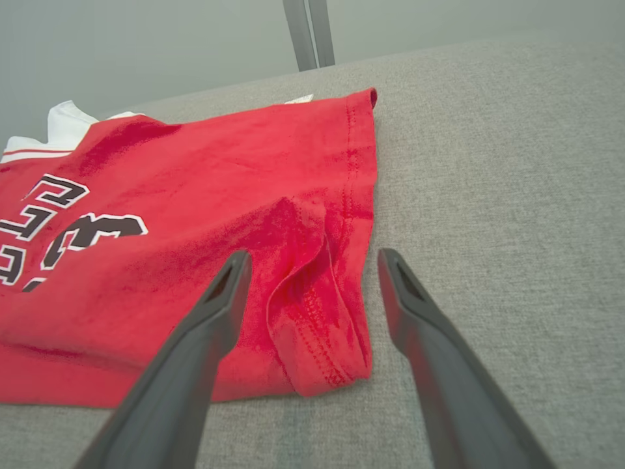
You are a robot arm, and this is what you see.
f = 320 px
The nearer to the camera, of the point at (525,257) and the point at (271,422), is the point at (271,422).
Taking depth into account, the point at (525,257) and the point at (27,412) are 26.1 centimeters apart.
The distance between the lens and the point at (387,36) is 59.1 centimeters.
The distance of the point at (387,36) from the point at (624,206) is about 55.6 centimeters.
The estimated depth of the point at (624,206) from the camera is 15.9 centimeters.
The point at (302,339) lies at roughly 13.5 centimeters from the camera.
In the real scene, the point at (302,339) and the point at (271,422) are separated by 3.6 centimeters, point to point.
